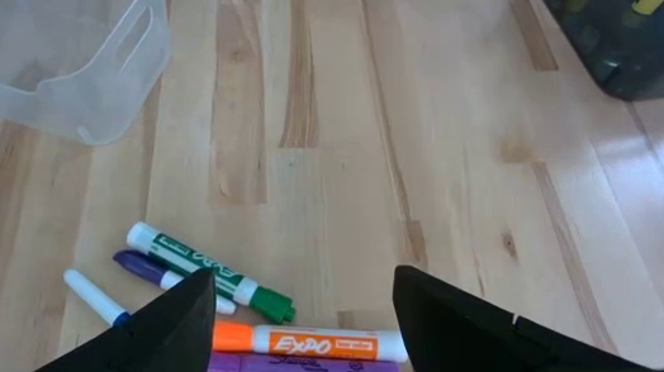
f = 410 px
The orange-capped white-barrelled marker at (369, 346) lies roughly 152 mm from the fingertips.
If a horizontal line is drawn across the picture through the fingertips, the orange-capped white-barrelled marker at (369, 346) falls below it.
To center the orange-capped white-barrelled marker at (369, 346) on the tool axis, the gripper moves 45 mm to the right and 100 mm down.
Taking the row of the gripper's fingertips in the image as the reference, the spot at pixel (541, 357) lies below it.
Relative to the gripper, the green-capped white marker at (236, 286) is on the left.
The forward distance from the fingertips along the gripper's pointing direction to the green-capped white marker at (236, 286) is 132 mm.
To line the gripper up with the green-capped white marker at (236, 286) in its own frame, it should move 35 mm to the left and 75 mm down.
